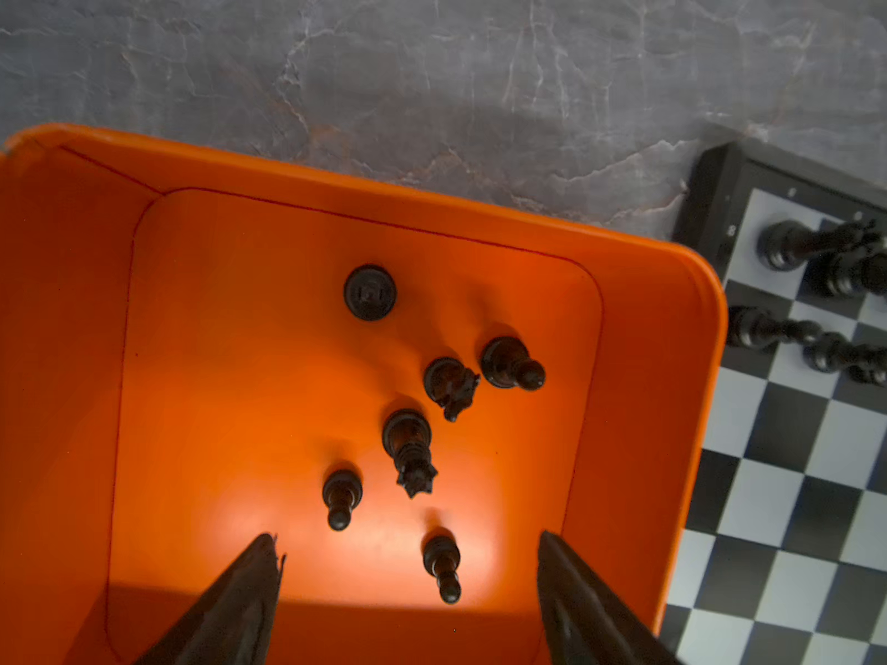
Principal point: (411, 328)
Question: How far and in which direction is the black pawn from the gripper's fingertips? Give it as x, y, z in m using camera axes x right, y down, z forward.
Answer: 0.014, 0.034, 0.055

